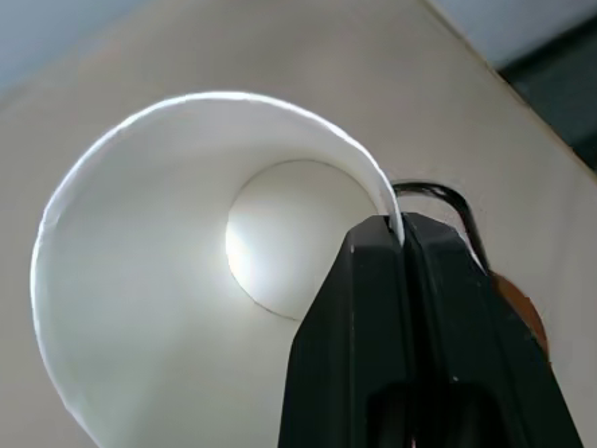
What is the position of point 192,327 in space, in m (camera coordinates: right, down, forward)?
(-0.026, 0.026, 0.138)

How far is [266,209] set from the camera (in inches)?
5.95

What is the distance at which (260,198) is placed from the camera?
0.495 ft

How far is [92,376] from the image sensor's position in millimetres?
101

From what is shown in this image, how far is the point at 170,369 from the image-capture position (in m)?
0.120

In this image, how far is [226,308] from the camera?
0.152 metres

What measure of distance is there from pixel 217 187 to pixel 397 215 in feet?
0.229

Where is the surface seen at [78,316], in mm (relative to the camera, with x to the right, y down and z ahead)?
(-41, 17, 104)

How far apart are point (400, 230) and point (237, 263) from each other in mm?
84

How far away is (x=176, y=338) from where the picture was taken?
131 mm

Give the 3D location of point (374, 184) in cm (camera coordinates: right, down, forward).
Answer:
(1.4, -0.7, 9.4)

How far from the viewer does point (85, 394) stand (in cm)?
9.7

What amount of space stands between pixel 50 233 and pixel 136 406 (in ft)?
0.117

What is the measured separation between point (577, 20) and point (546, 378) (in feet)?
3.441

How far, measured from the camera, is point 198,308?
0.474 feet

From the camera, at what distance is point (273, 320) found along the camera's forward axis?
0.158 m

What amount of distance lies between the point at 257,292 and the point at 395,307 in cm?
9.7
